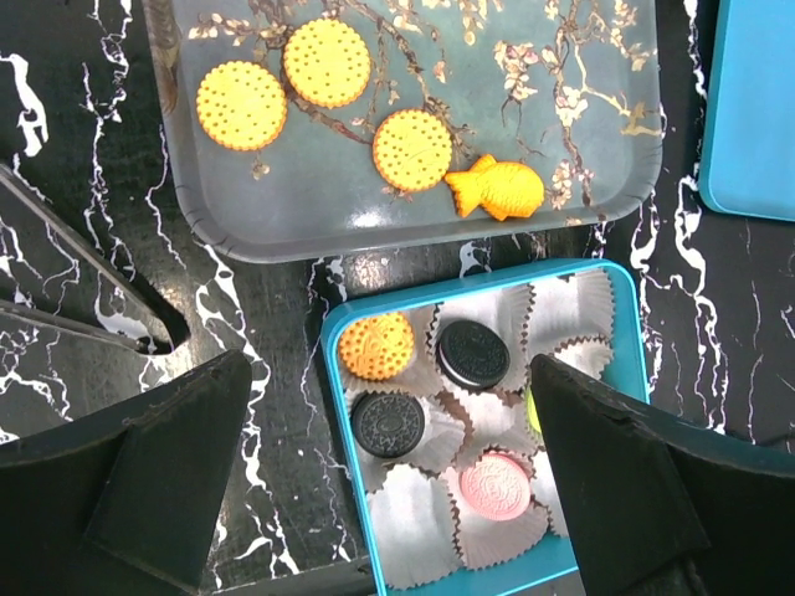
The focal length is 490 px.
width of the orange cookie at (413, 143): 4.8cm.
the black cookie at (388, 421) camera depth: 30.0cm.
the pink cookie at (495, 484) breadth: 4.5cm.
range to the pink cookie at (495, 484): 31.4cm.
